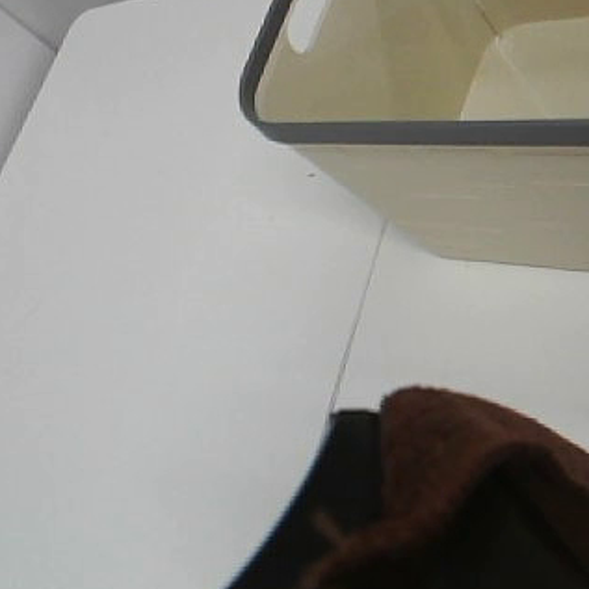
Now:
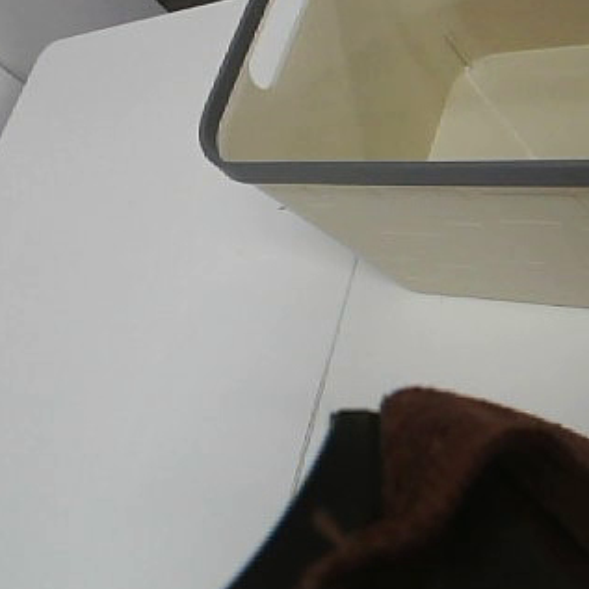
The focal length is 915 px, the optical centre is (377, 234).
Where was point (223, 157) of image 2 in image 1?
[261, 117]
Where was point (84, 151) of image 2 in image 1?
[116, 117]
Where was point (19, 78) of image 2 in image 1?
[51, 47]
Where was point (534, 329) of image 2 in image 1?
[559, 293]
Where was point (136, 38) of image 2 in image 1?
[168, 6]
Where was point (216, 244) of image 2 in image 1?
[246, 208]
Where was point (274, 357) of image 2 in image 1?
[302, 318]
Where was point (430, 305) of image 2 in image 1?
[456, 269]
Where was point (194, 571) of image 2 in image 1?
[223, 521]
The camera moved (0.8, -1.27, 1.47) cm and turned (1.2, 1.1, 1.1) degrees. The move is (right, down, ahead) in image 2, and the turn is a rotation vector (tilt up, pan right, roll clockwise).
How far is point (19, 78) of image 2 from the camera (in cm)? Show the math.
Same point in image 1: (51, 47)
Lens distortion: small
Corrected for the turn = (51, 47) rotated by (-1.2, -1.1, -1.1) degrees = (29, 72)
Shift in x = 29 - 19 = 10 px
Pixels from centre = 29 - 377 = -348 px
Depth = (focal length * move right - pixels from centre * move ahead) / shift = (915 * 0.8 - (-348) * 1.47) / 10 = (732 - (-511.56)) / 10 = 1243.56 / 10 = 124.4 cm
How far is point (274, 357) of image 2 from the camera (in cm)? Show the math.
Same point in image 1: (302, 318)
Lens distortion: small
Corrected for the turn = (302, 318) rotated by (-1.2, -1.1, -1.1) degrees = (286, 339)
Shift in y = 339 - 357 = -18 px
Pixels from centre = 339 - 234 = 105 px
Depth = (focal length * move down - pixels from centre * move ahead) / shift = (915 * (-1.27) - 105 * 1.47) / (-18) = (-1162.05 - 154.35) / (-18) = -1316.4 / (-18) = 73.1 cm
